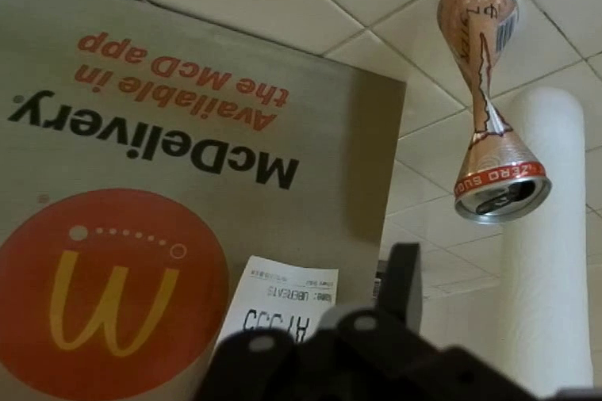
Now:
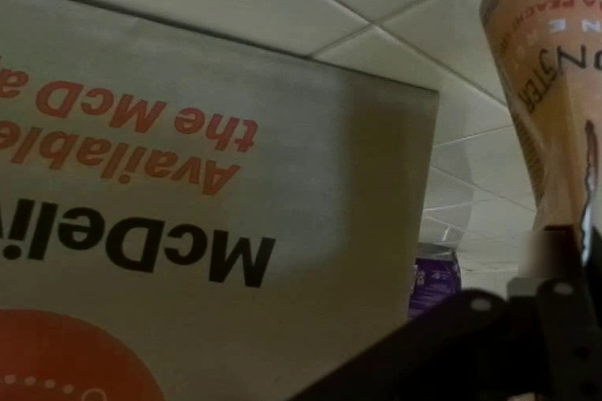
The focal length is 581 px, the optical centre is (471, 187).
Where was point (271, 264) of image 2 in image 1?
[296, 175]
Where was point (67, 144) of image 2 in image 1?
[169, 93]
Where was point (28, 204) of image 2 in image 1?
[144, 125]
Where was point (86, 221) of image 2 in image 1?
[179, 139]
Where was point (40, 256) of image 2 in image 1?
[149, 158]
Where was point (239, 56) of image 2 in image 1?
[277, 51]
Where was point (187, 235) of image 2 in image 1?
[242, 153]
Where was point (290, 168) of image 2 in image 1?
[309, 119]
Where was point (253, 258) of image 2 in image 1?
[284, 171]
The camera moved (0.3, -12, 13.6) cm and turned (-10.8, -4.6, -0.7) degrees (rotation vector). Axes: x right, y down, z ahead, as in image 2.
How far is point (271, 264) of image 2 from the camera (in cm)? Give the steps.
Match in image 1: (296, 175)
Lens distortion: small
With the camera's turn undone = (296, 175) rotated by (10.8, 4.6, 0.7) degrees = (343, 63)
Shift in y = 63 − 264 = -201 px
Pixels from centre = 63 − 187 = -124 px
Depth = (focal length × move down − pixels from centre × move ahead) ÷ shift = (581 × (-12) − (-124) × 13.6) ÷ (-201) = (-6972 − (-1686.4)) ÷ (-201) = -5285.6 ÷ (-201) = 26.3 cm
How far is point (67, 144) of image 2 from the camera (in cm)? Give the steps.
Match in image 1: (169, 93)
Lens distortion: small
With the camera's turn undone = (169, 93) rotated by (10.8, 4.6, 0.7) degrees = (215, -22)
Shift in y = -22 − 144 = -166 px
Pixels from centre = -22 − 187 = -209 px
Depth = (focal length × move down − pixels from centre × move ahead) ÷ shift = (581 × (-12) − (-209) × 13.6) ÷ (-166) = (-6972 − (-2842.4)) ÷ (-166) = -4129.6 ÷ (-166) = 24.9 cm
